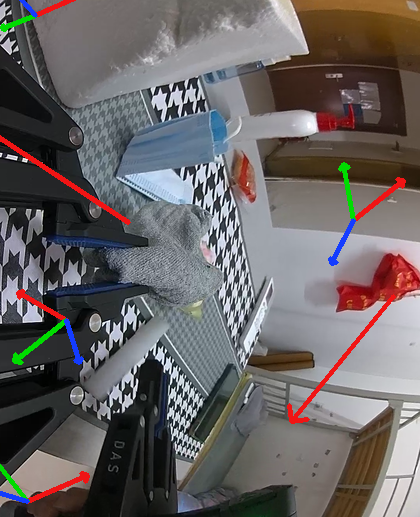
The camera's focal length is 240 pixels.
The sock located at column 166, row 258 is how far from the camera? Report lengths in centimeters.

about 11.4 cm

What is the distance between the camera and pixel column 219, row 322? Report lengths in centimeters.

about 38.5 cm

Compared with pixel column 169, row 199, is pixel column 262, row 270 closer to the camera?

nope

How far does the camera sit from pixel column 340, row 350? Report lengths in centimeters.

about 182.6 cm

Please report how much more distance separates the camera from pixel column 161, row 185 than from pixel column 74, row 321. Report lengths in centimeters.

about 14.9 cm

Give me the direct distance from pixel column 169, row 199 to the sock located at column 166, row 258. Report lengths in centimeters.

about 13.0 cm

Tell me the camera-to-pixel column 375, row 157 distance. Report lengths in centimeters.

about 212.5 cm

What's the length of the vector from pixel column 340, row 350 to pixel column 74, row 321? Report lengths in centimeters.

about 229.2 cm

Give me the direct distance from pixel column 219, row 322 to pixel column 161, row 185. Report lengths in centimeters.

about 24.9 cm

